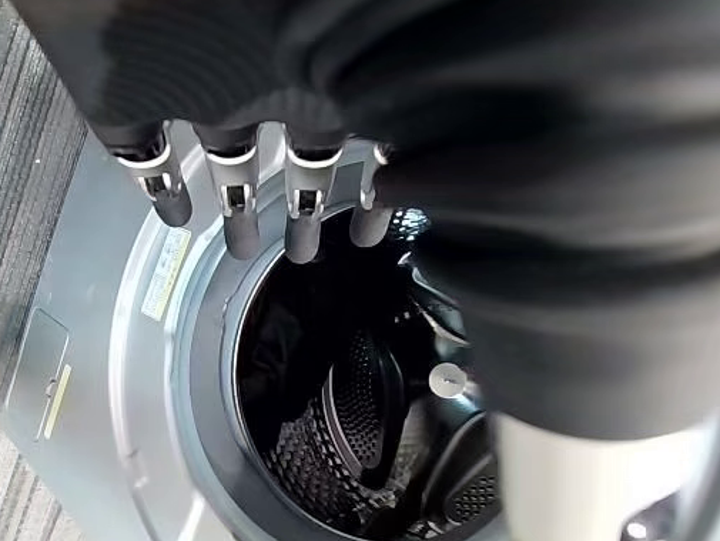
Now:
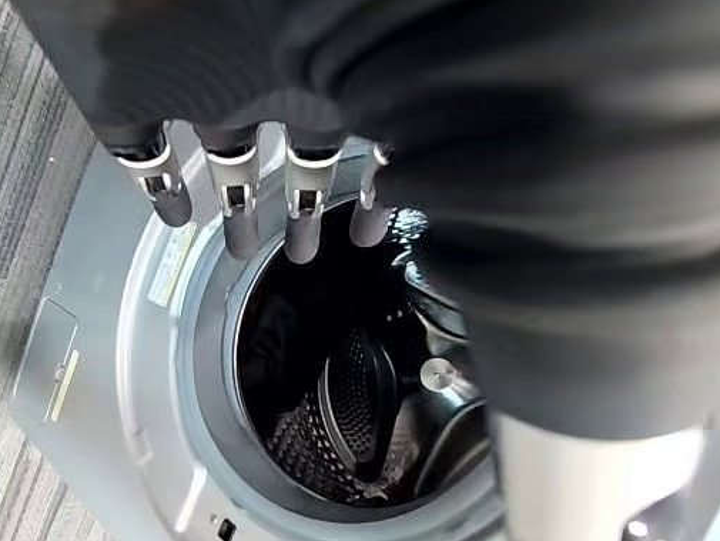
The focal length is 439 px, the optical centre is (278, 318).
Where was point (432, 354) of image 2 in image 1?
[441, 358]
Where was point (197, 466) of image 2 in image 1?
[195, 493]
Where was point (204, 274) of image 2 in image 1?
[200, 287]
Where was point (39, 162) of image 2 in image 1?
[24, 164]
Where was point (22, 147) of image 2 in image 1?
[5, 150]
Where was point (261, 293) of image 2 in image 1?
[262, 300]
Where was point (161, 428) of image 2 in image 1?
[157, 452]
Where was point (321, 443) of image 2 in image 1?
[326, 448]
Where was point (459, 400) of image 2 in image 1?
[471, 406]
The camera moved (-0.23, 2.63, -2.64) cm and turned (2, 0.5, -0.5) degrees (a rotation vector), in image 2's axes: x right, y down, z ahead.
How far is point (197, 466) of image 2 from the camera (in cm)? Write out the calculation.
Same point in image 1: (195, 493)
Lens distortion: small
With the camera's turn undone = (195, 493) rotated by (-2, -0.5, 0.5) degrees = (188, 511)
Shift in y = 511 - 466 = 45 px
Pixels from centre = 511 - 318 = 193 px
Depth = (focal length * move down - pixels from centre * move ahead) / shift = (439 * 2.63 - 193 * (-2.64)) / 45 = (1154.57 - (-509.52)) / 45 = 1664.09 / 45 = 37.0 cm
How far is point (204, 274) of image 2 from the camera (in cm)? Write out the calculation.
Same point in image 1: (200, 287)
Lens distortion: small
With the camera's turn undone = (200, 287) rotated by (-2, -0.5, 0.5) degrees = (196, 302)
Shift in y = 302 - 274 = 28 px
Pixels from centre = 302 - 318 = -16 px
Depth = (focal length * move down - pixels from centre * move ahead) / shift = (439 * 2.63 - (-16) * (-2.64)) / 28 = (1154.57 - 42.24) / 28 = 1112.33 / 28 = 39.7 cm
